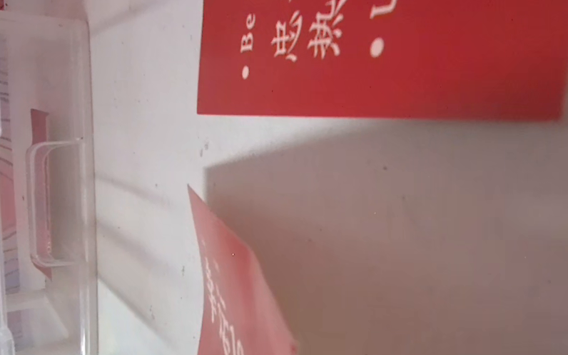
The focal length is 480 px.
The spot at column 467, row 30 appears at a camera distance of 10.1 cm.
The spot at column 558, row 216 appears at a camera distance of 8.7 cm.
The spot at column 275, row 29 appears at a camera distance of 15.7 cm.
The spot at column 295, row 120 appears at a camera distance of 15.0 cm.
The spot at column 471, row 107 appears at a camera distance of 9.9 cm.
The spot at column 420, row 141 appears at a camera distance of 11.2 cm.
